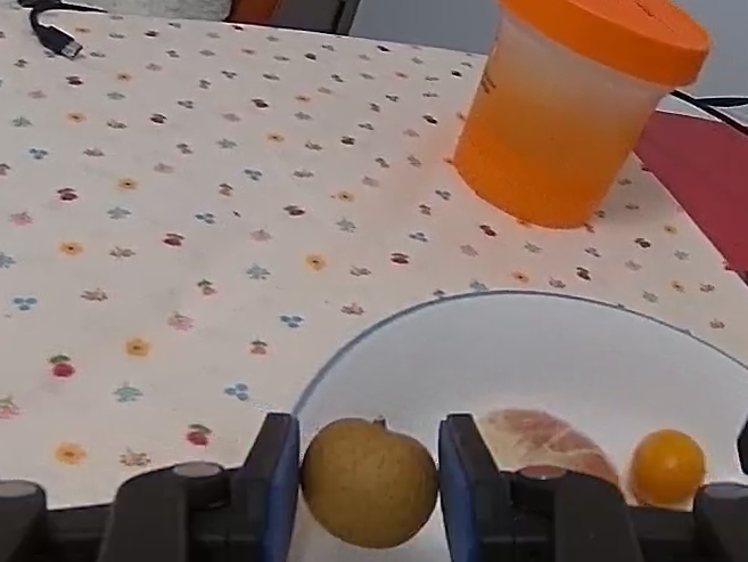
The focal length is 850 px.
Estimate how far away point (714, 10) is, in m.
1.001
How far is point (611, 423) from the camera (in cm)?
26.3
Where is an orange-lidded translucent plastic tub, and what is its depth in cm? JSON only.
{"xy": [586, 50], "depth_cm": 33.1}
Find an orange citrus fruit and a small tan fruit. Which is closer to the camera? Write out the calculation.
Orange citrus fruit: at (668, 462), depth ≈ 23.5 cm
Small tan fruit: at (366, 478), depth ≈ 13.3 cm
Depths: 13.3 < 23.5
Answer: small tan fruit
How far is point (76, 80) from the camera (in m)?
0.363
